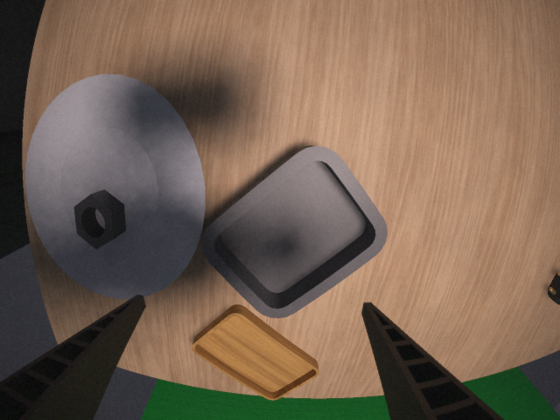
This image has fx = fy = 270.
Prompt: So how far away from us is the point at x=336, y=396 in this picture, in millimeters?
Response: approximately 214 mm

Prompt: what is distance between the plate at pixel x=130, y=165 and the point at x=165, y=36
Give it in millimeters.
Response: approximately 87 mm

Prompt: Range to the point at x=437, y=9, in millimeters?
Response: approximately 134 mm

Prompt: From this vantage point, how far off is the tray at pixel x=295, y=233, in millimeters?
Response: approximately 169 mm

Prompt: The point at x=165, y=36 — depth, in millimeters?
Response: approximately 140 mm

